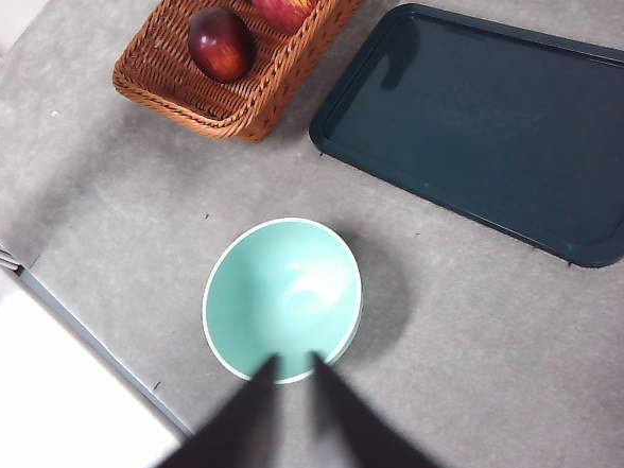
<question>To move the dark tray at (490, 119) toward the middle of the image, do I slide it right or left?</question>
<answer>Left.</answer>
<question>Panning which way, right or left, would be a mistake if you want the dark tray at (490, 119) centred in the shot?</question>
<answer>Left.</answer>
